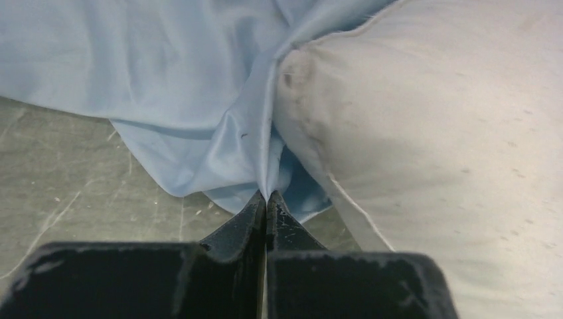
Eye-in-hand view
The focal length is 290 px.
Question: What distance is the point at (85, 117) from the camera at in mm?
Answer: about 241 millimeters

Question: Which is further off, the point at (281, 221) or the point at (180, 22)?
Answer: the point at (180, 22)

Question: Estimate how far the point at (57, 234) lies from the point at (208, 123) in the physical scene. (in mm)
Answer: about 158 millimeters

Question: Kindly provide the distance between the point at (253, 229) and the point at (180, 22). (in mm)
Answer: about 220 millimeters

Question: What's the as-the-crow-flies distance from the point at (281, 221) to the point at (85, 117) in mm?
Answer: about 227 millimeters

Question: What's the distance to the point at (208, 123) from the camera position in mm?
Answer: about 246 millimeters

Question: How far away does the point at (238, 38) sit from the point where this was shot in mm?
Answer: about 246 millimeters

